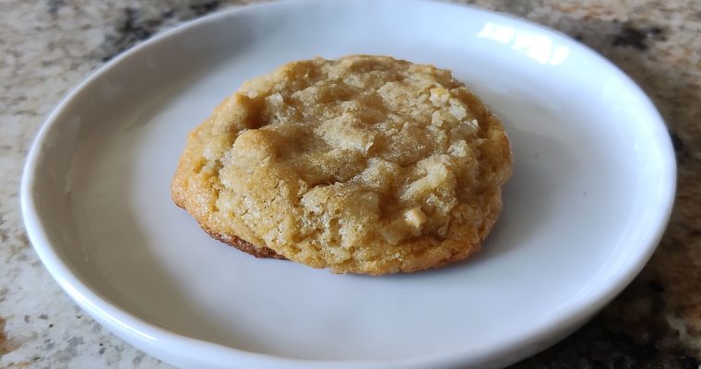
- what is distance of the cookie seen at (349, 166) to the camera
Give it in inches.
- Approximately 9 in.
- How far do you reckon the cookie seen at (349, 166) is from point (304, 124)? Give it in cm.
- Approximately 2 cm.
